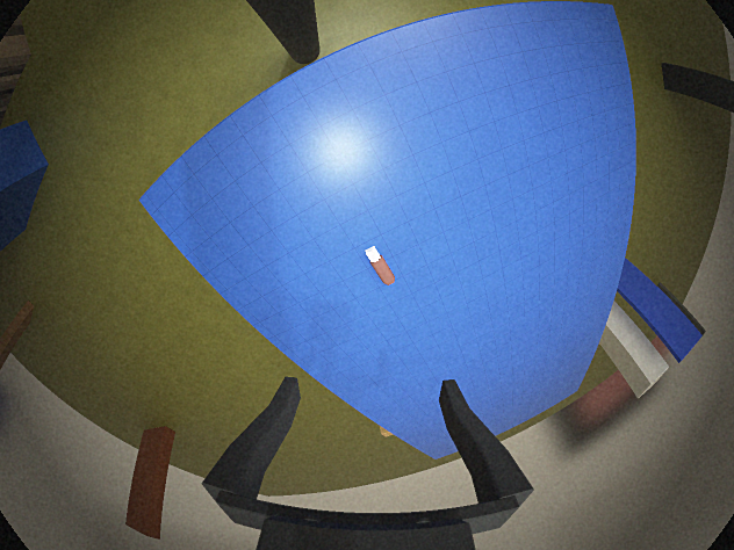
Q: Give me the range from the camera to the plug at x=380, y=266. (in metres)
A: ~0.317 metres
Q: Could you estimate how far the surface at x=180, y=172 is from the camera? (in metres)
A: ~0.225 metres
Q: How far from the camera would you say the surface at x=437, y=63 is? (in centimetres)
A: ~20.0 centimetres
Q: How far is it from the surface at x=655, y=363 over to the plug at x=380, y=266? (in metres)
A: ~1.748 metres
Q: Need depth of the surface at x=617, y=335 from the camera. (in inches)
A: ~43.0 inches
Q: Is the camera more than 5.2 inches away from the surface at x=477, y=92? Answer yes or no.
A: yes
